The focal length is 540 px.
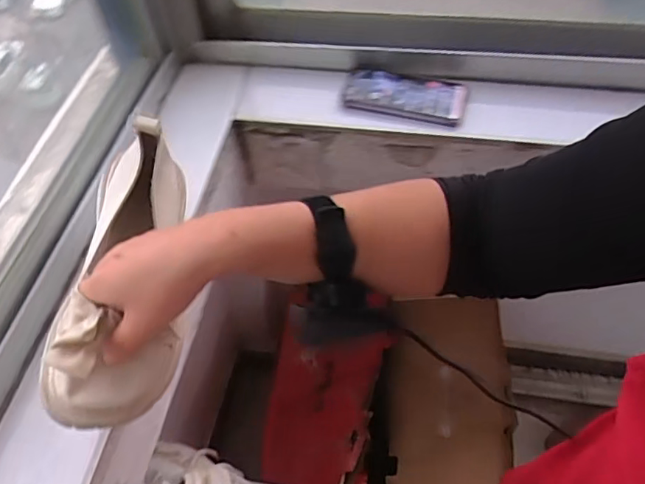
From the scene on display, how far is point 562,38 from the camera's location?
0.66m

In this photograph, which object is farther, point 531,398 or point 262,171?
point 531,398

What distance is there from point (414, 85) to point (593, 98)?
229 millimetres

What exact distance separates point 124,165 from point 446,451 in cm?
84.9

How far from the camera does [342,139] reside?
0.72 meters

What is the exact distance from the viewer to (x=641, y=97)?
682 millimetres

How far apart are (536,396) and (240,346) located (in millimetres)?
777

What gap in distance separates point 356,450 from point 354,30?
0.68m

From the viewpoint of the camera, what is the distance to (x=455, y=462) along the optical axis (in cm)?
103.7

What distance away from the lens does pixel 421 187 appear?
1.374ft

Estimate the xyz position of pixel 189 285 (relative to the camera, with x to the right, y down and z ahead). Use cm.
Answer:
(-9.2, 3.0, 37.5)

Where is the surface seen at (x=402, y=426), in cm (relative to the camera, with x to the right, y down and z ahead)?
(16.3, 37.3, 110.1)

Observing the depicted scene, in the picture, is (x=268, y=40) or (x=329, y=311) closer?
(x=329, y=311)

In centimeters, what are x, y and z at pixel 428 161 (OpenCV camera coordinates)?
(14.3, -10.7, 72.9)

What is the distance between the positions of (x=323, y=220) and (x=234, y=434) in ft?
3.93

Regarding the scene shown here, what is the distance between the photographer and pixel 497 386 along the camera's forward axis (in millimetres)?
1174

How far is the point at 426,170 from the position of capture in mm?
747

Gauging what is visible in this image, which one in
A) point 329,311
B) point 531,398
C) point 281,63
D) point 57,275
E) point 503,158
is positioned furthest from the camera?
point 531,398

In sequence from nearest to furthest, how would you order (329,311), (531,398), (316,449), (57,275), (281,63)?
(329,311), (57,275), (281,63), (316,449), (531,398)

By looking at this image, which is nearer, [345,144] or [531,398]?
[345,144]

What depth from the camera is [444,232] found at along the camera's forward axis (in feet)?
1.31

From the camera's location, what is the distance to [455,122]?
2.247 ft

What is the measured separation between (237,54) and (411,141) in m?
0.28
